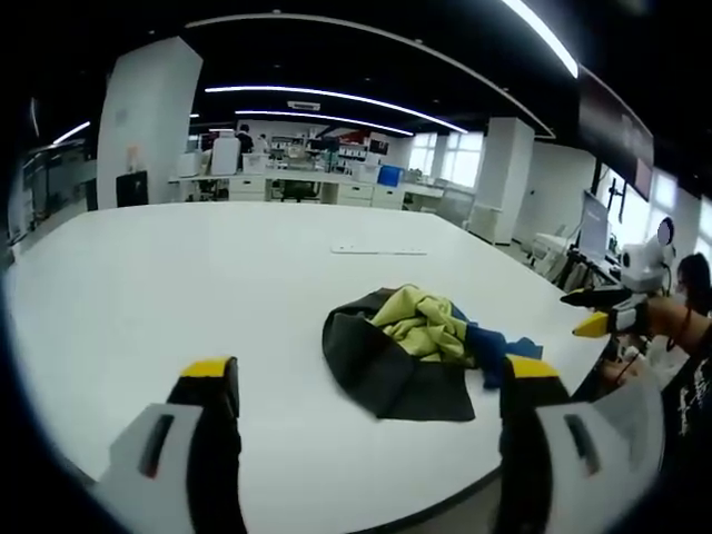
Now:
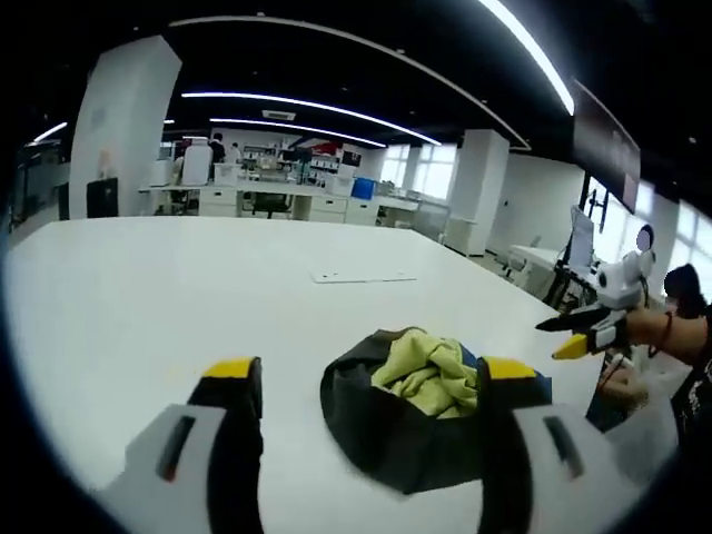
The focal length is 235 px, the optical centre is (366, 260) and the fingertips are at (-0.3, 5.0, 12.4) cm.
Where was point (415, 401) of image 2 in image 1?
[402, 343]
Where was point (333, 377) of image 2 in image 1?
[334, 316]
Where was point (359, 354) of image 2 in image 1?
[361, 304]
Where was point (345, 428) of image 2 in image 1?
[337, 354]
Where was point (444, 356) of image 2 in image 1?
[429, 306]
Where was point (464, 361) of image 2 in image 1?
[452, 314]
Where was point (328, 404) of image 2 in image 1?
[327, 336]
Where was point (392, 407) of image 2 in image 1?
[377, 340]
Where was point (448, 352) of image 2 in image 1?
[433, 302]
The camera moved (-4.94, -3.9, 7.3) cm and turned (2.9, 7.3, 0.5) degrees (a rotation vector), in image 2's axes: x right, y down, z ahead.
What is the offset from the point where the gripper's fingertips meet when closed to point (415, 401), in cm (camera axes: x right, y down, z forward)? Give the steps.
In image 1: (402, 343)
Lens distortion: too large to triangulate
Depth ≈ 25.8 cm
Right of the camera ≈ 6.3 cm
Down from the camera ≈ 18.0 cm
From the fingertips = (right, down, depth) − fingertips = (6.3, 18.0, 25.8) − (-0.3, 5.0, 12.4) = (6.6, 13.0, 13.4) cm
Between the fingers? no
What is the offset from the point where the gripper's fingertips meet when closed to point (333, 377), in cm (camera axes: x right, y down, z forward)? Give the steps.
In image 1: (334, 316)
Lens distortion: too large to triangulate
Depth ≈ 27.0 cm
Right of the camera ≈ -4.3 cm
Down from the camera ≈ 14.8 cm
From the fingertips = (right, down, depth) − fingertips = (-4.3, 14.8, 27.0) − (-0.3, 5.0, 12.4) = (-4.0, 9.8, 14.6) cm
Between the fingers? no
